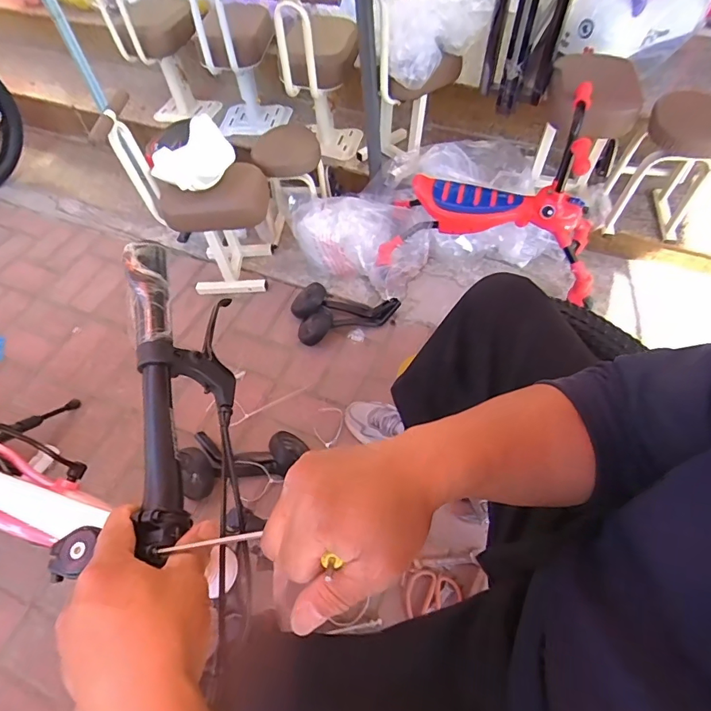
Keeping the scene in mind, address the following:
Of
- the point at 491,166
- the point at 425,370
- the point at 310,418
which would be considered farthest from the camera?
the point at 491,166

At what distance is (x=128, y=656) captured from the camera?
23.4 centimetres

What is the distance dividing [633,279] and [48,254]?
68.39 inches

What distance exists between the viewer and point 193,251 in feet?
4.602

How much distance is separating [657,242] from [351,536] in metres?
1.287

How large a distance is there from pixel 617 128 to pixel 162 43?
1.263 metres

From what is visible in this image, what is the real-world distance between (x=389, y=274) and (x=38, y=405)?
0.926 metres

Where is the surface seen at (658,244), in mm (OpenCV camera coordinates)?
(802, -294, 1184)

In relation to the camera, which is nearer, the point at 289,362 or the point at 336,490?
the point at 336,490

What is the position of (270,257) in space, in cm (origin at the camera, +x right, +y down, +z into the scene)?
(-25.5, -29.5, 134.8)

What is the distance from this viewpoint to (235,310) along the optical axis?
4.036 ft

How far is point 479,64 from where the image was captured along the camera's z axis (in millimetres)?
1388

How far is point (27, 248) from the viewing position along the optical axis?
1.379 meters

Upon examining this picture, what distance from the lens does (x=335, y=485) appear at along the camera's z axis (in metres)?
0.266

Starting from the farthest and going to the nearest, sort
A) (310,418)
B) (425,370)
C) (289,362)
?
1. (289,362)
2. (310,418)
3. (425,370)

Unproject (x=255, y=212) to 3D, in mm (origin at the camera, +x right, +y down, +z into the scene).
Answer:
(-246, -353, 1106)

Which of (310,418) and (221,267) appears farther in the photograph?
(221,267)

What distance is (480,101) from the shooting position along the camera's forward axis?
1.394 m

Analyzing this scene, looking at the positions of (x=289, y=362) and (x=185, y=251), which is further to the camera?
(x=185, y=251)

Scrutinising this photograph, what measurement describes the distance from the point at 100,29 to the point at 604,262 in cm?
177.1

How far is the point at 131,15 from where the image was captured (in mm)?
1222

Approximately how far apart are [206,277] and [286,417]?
51.5 cm

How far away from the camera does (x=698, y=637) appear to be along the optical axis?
0.250m
